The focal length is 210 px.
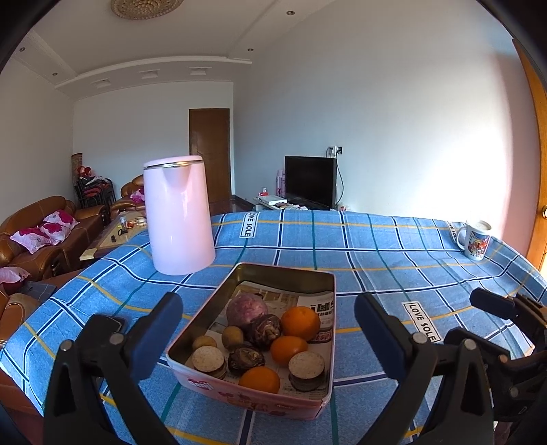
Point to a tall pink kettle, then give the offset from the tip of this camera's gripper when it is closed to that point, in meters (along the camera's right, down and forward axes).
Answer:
(178, 216), offset (-0.155, -0.066, 0.210)

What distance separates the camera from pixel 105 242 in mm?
1272

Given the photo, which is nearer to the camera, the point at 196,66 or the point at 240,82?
the point at 196,66

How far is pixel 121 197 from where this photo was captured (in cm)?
323.1

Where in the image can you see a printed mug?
[475,240]

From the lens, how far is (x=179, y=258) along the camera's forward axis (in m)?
0.36

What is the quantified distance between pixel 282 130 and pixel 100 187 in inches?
124.69

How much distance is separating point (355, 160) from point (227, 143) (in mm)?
3340

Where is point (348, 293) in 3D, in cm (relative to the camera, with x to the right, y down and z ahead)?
(13.0, 9.6, 30.9)

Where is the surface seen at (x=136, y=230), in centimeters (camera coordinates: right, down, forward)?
(-111.2, -3.4, 152.5)

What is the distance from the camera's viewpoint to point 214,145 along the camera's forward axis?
4.05 meters

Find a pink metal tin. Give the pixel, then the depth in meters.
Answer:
[308,409], 0.121 meters

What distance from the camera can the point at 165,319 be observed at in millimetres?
84

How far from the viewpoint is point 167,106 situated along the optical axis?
10.667ft

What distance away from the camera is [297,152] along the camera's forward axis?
2270 millimetres

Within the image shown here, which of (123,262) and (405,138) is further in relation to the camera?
(405,138)

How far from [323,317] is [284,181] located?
2.23 m

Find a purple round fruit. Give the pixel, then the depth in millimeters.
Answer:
[247,308], 226 millimeters

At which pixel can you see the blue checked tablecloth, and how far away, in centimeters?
(376, 246), 45.1 centimeters

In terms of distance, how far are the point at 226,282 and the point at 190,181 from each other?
0.603 ft

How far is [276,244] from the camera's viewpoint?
47.2 cm

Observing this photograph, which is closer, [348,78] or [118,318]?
[118,318]
